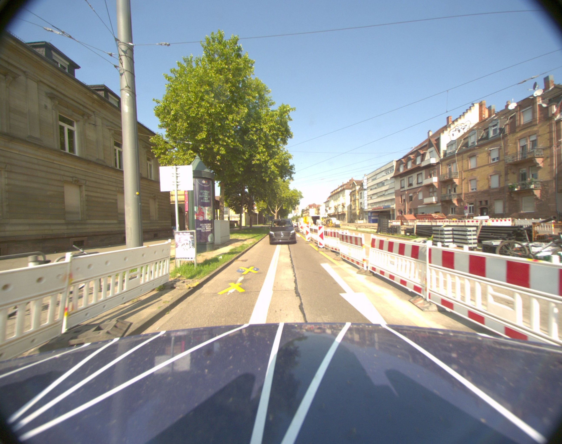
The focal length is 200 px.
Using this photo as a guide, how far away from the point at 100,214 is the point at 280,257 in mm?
12658

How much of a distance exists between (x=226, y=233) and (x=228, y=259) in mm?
6798

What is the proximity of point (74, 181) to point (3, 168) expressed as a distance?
9.10 feet

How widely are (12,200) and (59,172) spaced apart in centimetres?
258

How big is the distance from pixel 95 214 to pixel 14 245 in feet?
13.6

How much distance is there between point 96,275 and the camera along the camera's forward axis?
2.89 m

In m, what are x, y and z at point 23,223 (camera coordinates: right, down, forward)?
(-12.06, -0.02, 9.21)

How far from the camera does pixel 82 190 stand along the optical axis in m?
12.0

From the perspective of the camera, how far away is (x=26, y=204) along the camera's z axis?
931cm

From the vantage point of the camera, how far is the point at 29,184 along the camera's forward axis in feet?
31.0

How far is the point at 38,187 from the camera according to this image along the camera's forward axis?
9.81 meters

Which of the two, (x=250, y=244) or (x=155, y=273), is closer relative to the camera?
(x=155, y=273)

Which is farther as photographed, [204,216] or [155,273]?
[204,216]

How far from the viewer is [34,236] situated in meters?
9.59

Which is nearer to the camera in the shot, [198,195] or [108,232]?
[198,195]

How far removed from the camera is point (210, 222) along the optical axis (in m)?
10.9

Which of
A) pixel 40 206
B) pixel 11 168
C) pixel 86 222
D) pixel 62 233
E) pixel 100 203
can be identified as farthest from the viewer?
pixel 100 203

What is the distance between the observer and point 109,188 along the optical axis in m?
13.7

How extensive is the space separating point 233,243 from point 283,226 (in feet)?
13.9

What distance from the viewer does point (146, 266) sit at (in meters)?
3.89

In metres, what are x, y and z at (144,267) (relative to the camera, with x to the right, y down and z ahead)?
(-2.67, 0.83, 3.83)

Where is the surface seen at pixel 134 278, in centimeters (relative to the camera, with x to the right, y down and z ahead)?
(-269, 100, 361)

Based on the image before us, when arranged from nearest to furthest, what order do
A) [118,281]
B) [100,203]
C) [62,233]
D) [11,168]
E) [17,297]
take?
[17,297] < [118,281] < [11,168] < [62,233] < [100,203]
